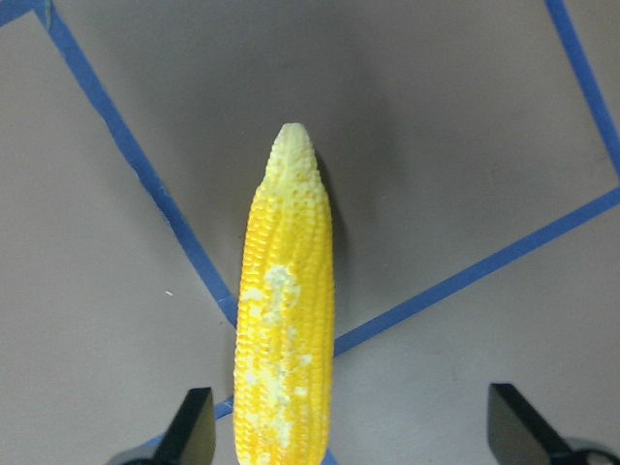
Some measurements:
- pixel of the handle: no handle in this image
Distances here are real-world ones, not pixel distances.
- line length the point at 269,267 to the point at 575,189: 19 centimetres
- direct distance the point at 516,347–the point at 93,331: 25 centimetres
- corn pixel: 286,320
